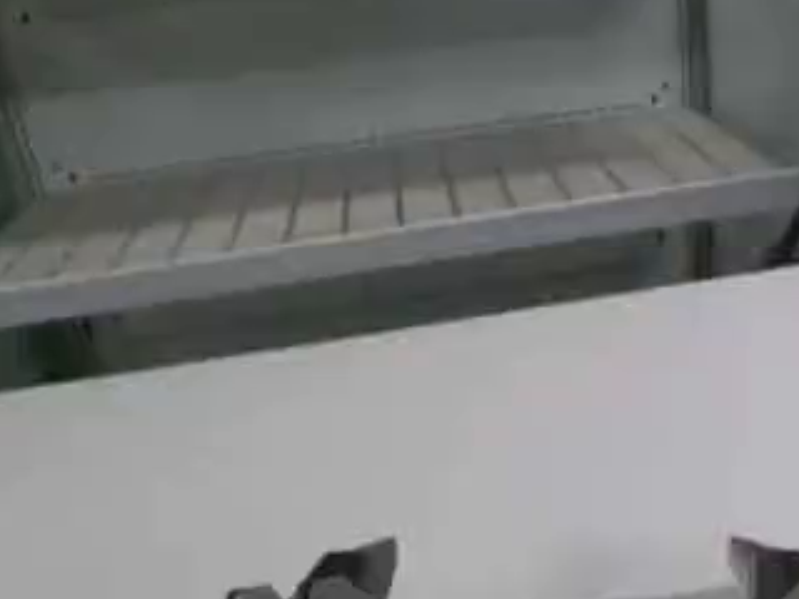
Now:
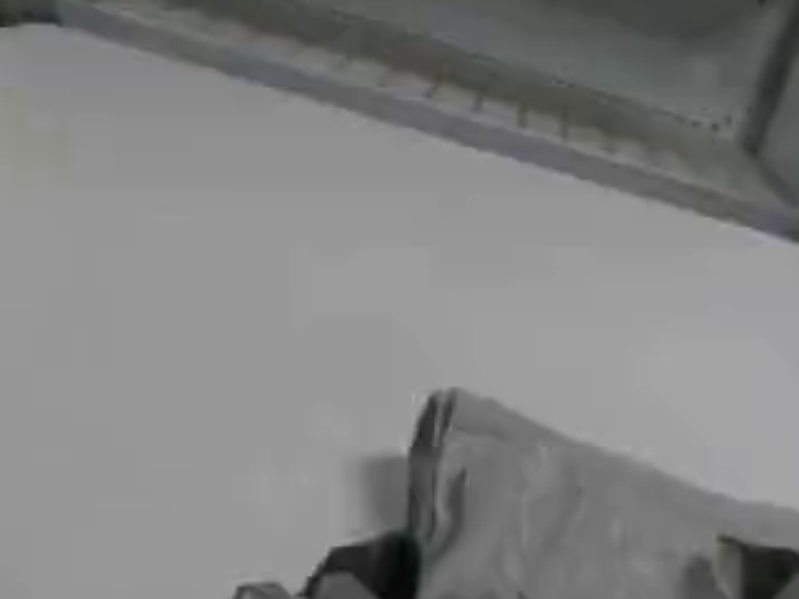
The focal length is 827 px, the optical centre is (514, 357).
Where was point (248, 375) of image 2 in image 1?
out of view
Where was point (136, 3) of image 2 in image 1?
out of view
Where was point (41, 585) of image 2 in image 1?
out of view
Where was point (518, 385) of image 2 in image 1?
out of view
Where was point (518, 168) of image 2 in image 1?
[500, 329]
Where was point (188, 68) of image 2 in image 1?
[43, 393]
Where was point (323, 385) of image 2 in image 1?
out of view
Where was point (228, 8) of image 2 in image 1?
[89, 217]
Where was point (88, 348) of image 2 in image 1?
out of view
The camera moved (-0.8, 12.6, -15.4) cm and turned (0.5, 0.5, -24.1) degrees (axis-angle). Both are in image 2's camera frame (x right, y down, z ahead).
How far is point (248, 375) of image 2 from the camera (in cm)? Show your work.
Same point in image 1: out of view, so can't triangulate
Depth by eye ≈ 28.8 cm
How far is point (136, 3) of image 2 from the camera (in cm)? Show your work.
Same point in image 1: out of view, so can't triangulate
Depth by eye ≈ 99.7 cm
